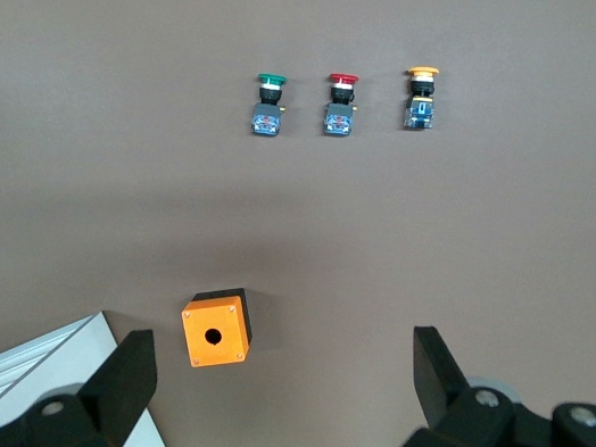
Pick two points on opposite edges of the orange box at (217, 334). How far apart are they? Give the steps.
Physical size ≈ 9.3 cm
Opposite edges: (212, 292), (221, 362)
Apparent size = √((221 − 212)² + (362 − 292)²) = 71 px
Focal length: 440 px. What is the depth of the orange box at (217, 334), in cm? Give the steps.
Depth = focal length × physical size ÷ apparent size = 440 × 9.3 ÷ 71 = 57.6 cm
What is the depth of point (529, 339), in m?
0.62
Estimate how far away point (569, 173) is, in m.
0.59
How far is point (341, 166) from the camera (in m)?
0.60
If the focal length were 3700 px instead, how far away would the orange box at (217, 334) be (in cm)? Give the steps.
Depth = focal length × physical size ÷ apparent size = 3700 × 9.3 ÷ 71 = 484.6 cm
